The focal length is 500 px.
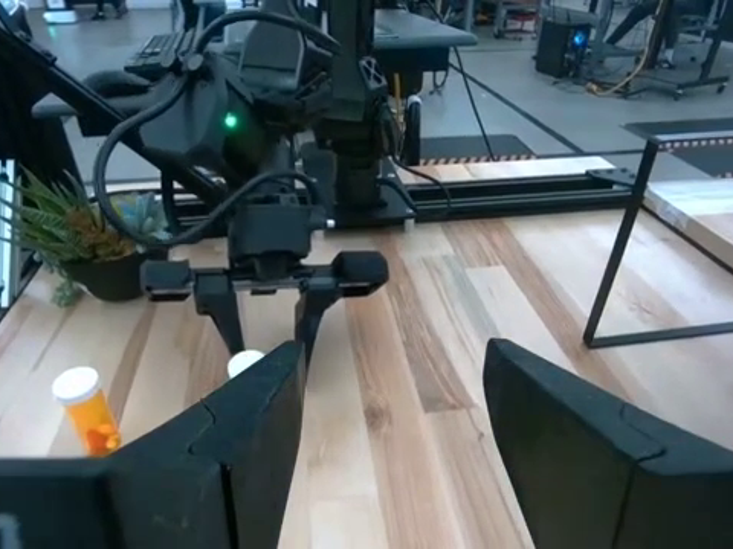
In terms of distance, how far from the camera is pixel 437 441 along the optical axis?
34.2cm

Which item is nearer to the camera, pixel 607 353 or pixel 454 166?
pixel 607 353

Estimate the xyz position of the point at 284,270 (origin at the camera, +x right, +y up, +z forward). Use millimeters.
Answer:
(-61, 3, 368)

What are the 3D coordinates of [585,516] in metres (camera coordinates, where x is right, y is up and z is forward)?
(0.030, -0.033, 0.068)

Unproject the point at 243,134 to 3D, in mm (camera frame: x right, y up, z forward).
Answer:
(-85, 96, 338)

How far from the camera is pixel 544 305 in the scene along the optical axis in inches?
18.61

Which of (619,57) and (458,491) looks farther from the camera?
(619,57)

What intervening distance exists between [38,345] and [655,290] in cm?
57.8

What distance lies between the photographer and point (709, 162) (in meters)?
0.34

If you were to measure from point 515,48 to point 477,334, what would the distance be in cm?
571.0

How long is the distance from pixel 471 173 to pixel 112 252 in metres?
0.50

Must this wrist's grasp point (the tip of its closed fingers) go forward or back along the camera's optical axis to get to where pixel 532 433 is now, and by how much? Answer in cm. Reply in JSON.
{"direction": "back", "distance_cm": 2.7}

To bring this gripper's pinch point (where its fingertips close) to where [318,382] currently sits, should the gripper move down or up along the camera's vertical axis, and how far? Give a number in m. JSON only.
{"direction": "down", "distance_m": 0.066}

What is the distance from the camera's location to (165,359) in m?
0.41

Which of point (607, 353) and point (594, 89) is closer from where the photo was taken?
point (607, 353)

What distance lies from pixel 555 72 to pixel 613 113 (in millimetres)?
1066

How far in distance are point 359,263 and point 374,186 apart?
0.22 m

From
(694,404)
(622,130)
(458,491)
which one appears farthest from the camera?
(622,130)

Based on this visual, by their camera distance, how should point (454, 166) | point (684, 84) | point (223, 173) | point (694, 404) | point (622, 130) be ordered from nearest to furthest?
point (223, 173) → point (694, 404) → point (454, 166) → point (622, 130) → point (684, 84)

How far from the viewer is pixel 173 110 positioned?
324 mm

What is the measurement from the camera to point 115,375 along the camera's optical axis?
15.36 inches

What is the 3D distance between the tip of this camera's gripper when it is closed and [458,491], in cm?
23.9

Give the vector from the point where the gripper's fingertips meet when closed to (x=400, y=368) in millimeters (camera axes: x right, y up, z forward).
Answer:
(20, -57, 292)

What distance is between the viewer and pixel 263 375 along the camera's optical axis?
8.4 centimetres

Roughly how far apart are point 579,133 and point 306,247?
3.44 metres

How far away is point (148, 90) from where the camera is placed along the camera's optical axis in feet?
2.90

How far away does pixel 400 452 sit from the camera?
335 millimetres
